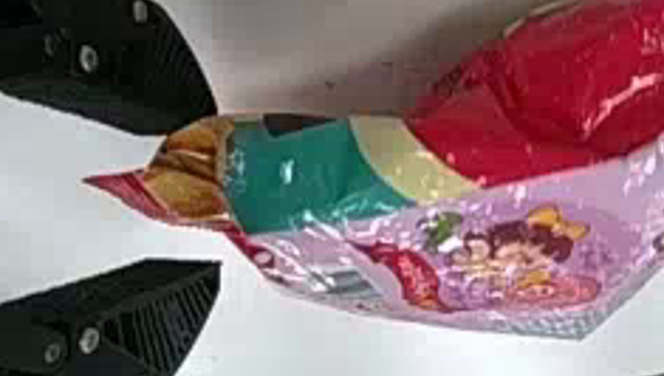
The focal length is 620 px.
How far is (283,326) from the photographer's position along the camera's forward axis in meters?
0.400

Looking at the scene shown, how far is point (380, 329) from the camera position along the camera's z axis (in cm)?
40.2

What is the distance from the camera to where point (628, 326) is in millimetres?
398

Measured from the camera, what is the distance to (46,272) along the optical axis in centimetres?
35.6

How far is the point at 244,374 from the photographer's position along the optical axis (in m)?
0.459

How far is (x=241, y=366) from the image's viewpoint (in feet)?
1.467

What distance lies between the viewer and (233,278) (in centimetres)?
35.5

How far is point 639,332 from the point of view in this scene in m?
0.403
